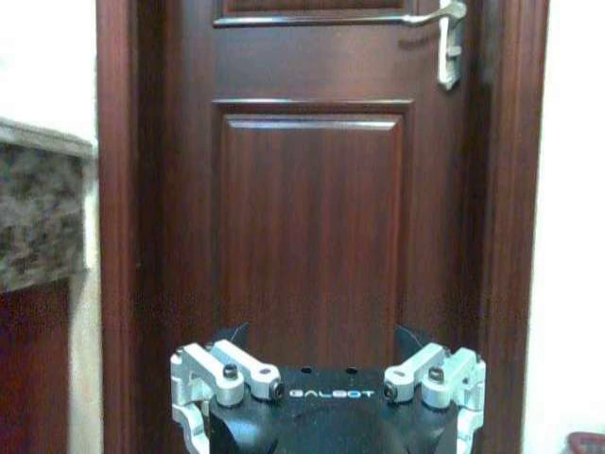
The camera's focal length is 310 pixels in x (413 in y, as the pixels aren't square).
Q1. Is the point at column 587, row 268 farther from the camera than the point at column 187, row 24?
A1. No

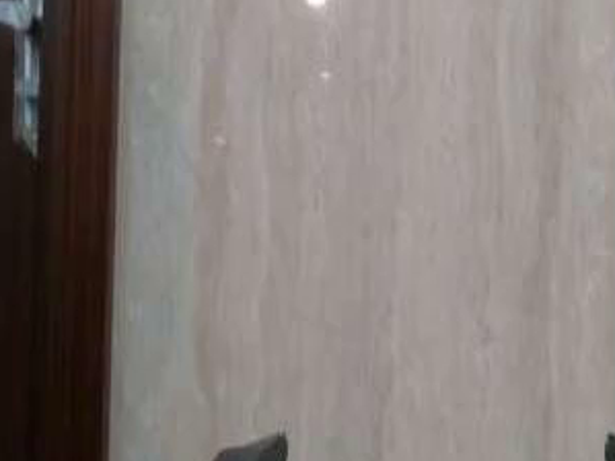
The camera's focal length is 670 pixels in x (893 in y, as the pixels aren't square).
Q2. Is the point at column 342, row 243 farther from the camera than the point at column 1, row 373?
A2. No

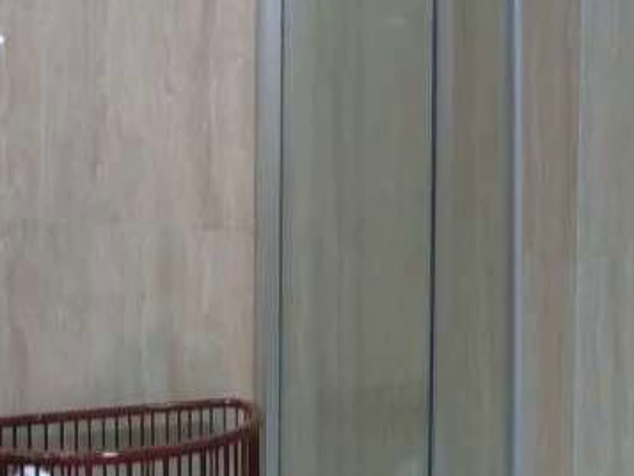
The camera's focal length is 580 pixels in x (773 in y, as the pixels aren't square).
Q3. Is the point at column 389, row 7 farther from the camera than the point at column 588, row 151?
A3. No

